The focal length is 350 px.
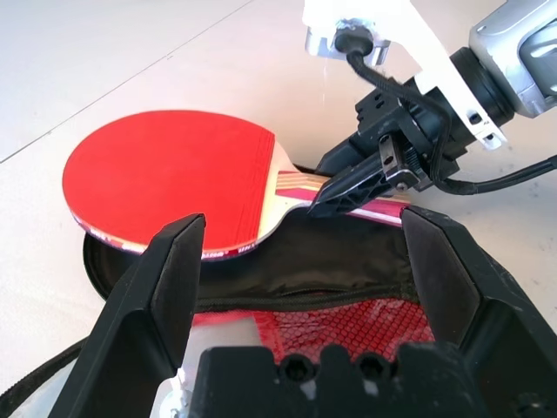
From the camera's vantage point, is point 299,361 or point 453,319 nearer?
point 299,361

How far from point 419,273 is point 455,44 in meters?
0.562

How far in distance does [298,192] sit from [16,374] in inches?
8.88

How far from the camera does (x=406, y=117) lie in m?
0.208

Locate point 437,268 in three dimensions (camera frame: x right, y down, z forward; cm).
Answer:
(4.4, 1.6, 9.6)

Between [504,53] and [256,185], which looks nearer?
[504,53]

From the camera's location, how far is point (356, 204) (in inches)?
9.82

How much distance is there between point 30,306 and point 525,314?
0.998 feet

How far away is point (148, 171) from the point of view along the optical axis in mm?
259

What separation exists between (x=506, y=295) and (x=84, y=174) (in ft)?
0.866

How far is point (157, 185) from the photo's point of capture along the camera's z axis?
0.827 feet

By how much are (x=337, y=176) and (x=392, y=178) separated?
2.26 inches

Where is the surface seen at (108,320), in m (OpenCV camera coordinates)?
(-0.037, 0.024, 0.074)

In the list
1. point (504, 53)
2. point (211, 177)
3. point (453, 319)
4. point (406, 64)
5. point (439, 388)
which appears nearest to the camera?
point (439, 388)

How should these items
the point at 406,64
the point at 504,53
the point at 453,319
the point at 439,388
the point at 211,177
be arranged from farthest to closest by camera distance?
the point at 406,64, the point at 211,177, the point at 504,53, the point at 453,319, the point at 439,388

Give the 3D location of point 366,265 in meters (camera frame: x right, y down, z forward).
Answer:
(0.067, 0.041, 0.260)

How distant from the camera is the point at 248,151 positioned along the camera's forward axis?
0.975ft

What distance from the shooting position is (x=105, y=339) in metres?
0.070

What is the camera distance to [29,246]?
29.4cm

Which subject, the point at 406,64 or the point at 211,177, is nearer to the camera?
the point at 211,177

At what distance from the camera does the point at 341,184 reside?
245 mm

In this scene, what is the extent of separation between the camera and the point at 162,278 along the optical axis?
86mm
